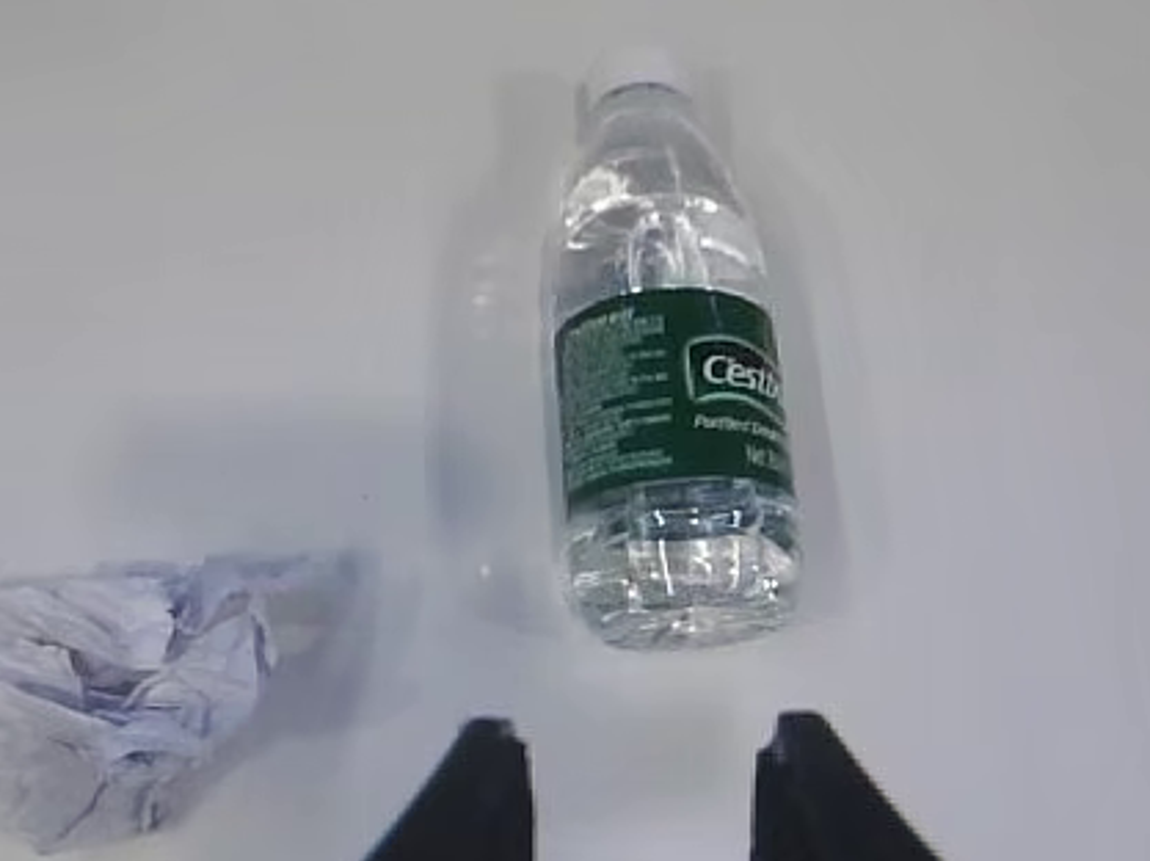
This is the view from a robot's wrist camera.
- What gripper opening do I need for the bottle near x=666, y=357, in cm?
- 5.8 cm.
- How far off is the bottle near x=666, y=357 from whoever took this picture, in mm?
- 341 mm.
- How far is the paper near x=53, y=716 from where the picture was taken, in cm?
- 30.4 cm.
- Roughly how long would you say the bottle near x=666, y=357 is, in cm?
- 17.2 cm.
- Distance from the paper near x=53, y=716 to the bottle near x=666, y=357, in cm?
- 16.5 cm.
